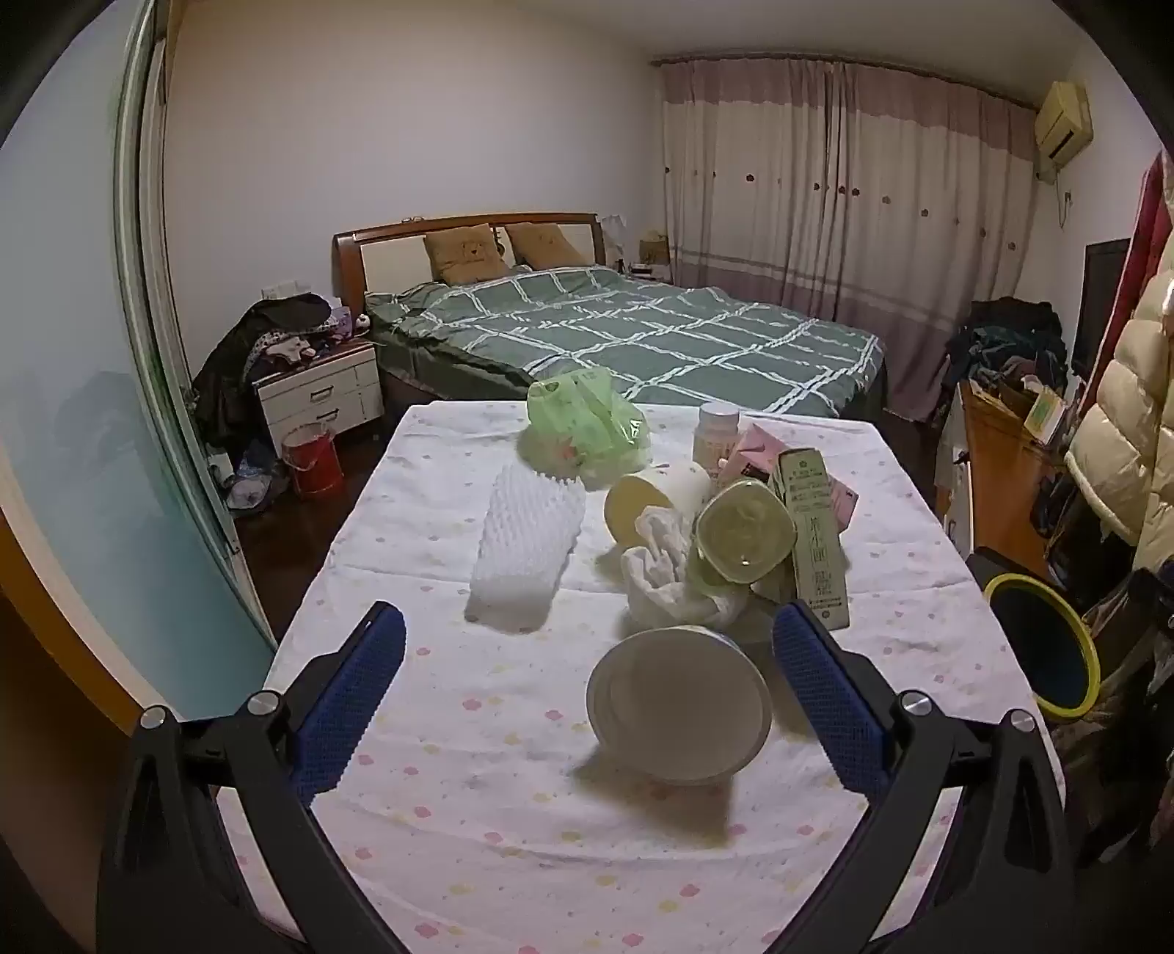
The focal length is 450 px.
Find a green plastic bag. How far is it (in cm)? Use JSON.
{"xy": [584, 430], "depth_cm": 45.8}
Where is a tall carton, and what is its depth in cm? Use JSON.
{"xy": [811, 540], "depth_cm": 25.0}
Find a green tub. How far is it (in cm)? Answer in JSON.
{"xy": [742, 540], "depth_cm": 23.0}
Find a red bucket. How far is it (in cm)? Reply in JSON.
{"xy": [312, 459], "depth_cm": 160.7}
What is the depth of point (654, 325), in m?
1.748
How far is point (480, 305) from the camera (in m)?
1.981
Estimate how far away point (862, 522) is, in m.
0.403
